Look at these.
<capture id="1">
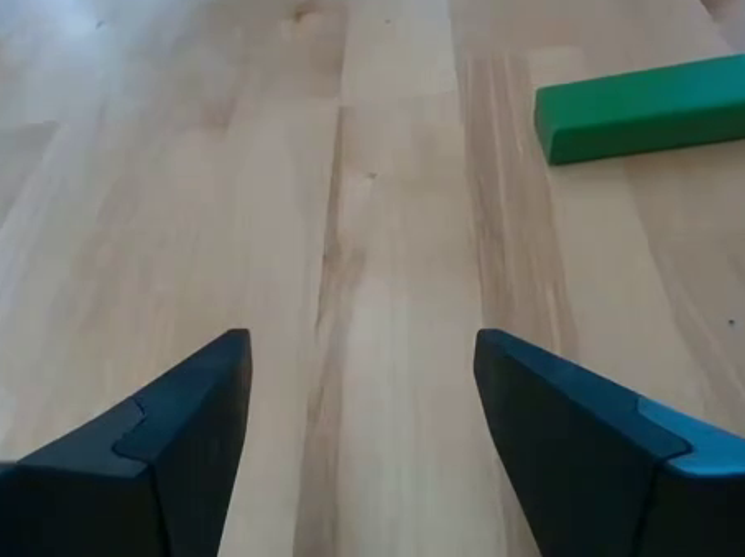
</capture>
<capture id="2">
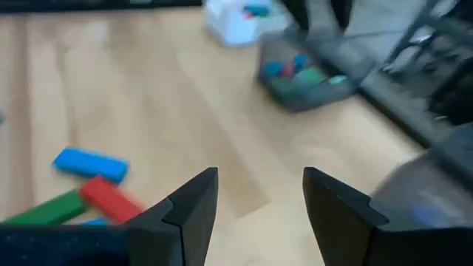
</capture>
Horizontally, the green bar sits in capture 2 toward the left.
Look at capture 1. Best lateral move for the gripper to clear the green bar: left.
